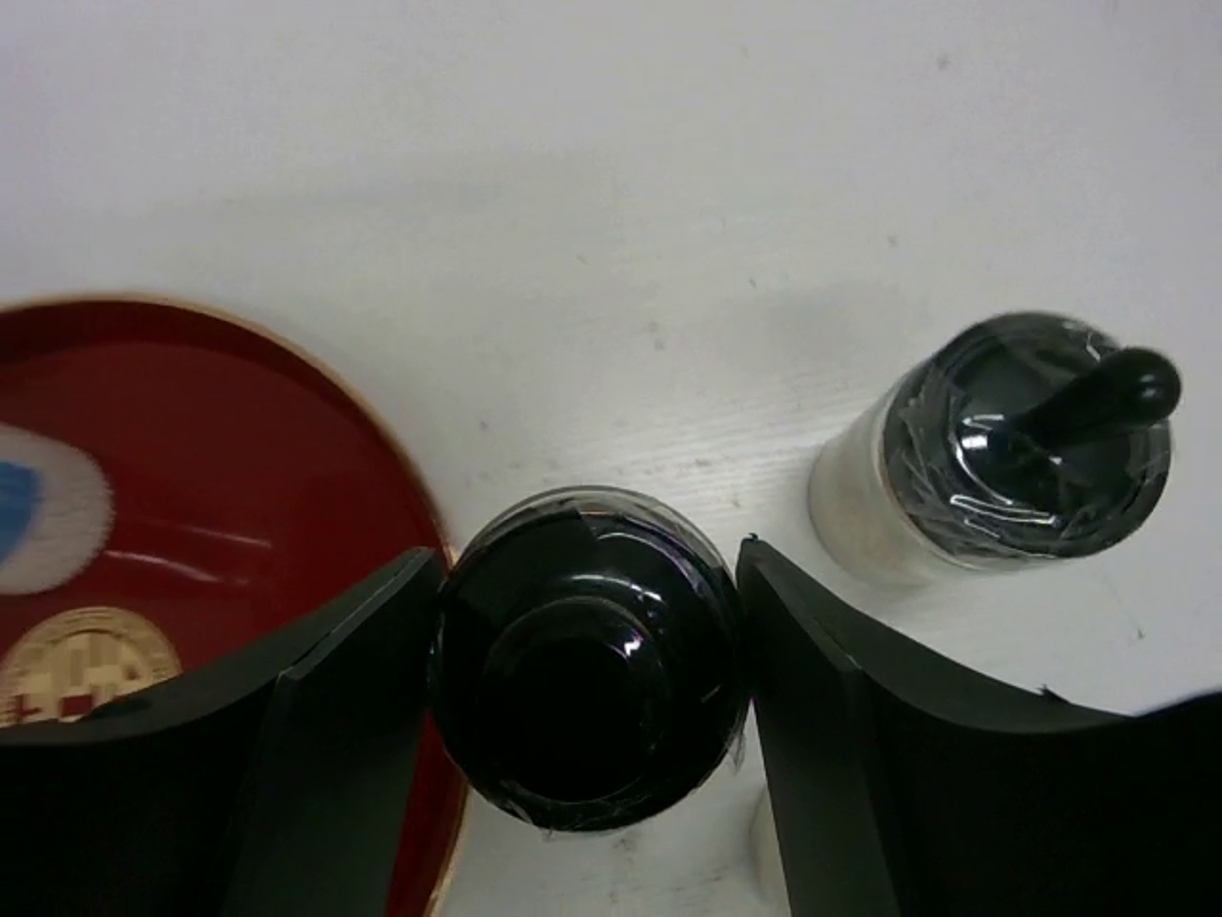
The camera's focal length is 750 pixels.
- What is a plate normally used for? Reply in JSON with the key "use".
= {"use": "holding or serving food"}
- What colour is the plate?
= The plate is dark red.
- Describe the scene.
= A gripper's two dark fingers are closed around a round, glossy item seen from above. A shiny round dish with a thin rim is on the left, and a container with a spout stands on the right. They are all on a pale, slightly marked surface.
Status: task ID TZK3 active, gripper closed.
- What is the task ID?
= The task ID is TZK3.
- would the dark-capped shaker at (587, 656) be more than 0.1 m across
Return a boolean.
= false
